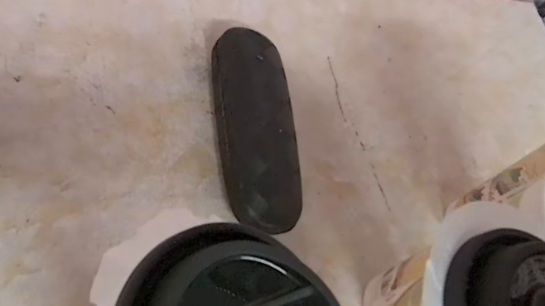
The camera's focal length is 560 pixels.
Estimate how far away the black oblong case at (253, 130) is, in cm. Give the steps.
Real span ≈ 6.2 cm
Edge pixels: (216, 136), (294, 125)
Apparent span = √((294 − 216)² + (136 − 125)²) = 79 px
Depth = focal length × real span / apparent span = 560 × 6.2 / 79 = 43.9 cm
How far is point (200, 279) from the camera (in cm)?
18.0
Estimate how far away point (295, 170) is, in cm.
41.7
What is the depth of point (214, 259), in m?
0.18
